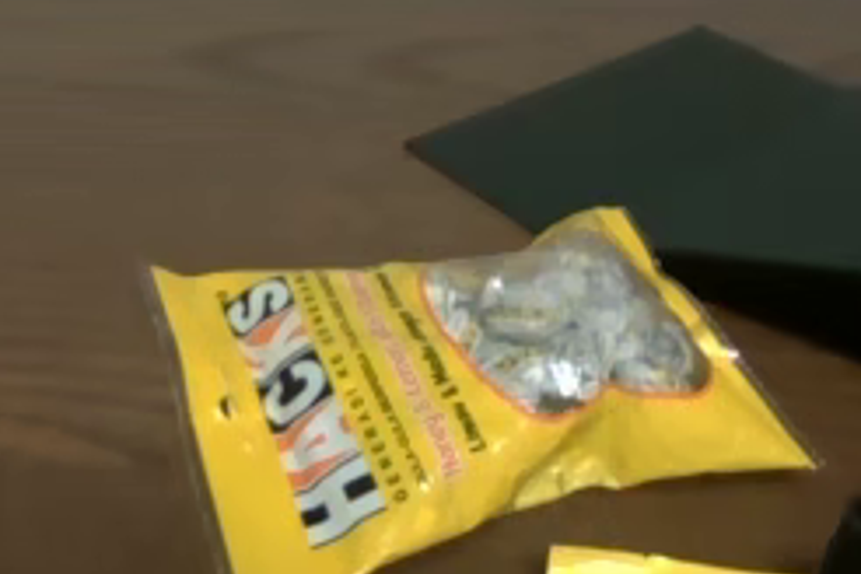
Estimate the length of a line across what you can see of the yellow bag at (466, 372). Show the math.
Real size ≈ 15.5 cm
Edge pixels: (196, 449), (698, 307)
Size in the image = √((698 − 196)² + (449 − 307)²) = 522 px
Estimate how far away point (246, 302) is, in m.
0.338
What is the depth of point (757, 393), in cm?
32.5
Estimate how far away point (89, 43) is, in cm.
54.4
